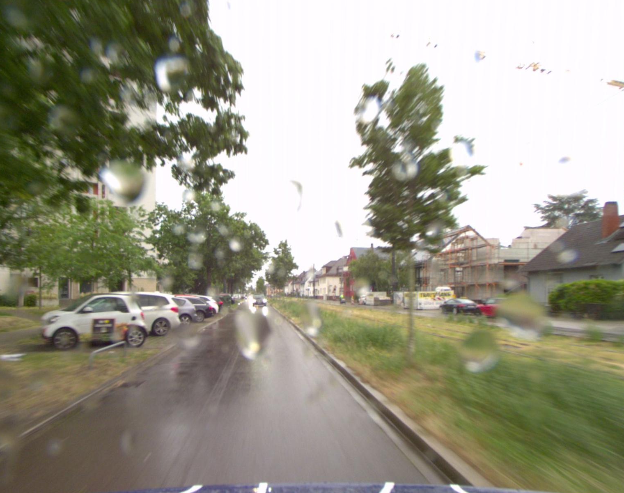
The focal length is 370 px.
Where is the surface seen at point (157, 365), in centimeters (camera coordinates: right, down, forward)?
(-386, 290, 850)

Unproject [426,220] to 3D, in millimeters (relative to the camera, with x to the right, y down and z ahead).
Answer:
(1991, -431, 7233)

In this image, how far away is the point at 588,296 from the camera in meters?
25.3

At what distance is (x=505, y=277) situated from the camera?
142 ft

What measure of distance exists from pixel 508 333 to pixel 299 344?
9.95 m

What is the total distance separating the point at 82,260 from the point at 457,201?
20.3m

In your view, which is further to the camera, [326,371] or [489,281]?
[489,281]

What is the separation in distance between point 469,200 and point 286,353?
20.2ft

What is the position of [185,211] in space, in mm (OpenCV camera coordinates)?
(-11828, -3163, 33649)

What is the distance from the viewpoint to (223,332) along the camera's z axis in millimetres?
15427

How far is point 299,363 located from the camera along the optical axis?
29.0ft

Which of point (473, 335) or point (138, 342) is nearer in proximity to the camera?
point (138, 342)

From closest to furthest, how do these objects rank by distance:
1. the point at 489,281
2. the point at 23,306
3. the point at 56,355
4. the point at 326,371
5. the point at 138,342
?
the point at 326,371 < the point at 56,355 < the point at 138,342 < the point at 23,306 < the point at 489,281

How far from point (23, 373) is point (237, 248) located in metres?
24.3

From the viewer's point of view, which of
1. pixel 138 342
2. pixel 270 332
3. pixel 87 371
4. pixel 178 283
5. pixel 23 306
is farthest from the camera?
pixel 178 283

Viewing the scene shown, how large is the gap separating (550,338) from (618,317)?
13.5 m

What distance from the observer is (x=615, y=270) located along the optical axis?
29.1 m

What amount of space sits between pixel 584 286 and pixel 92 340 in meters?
27.9

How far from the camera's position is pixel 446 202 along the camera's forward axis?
777 centimetres

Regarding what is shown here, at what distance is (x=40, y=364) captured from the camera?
21.7ft

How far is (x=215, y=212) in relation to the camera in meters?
28.7

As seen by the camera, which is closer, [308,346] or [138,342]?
[138,342]

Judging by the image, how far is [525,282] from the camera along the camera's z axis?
42.2 meters
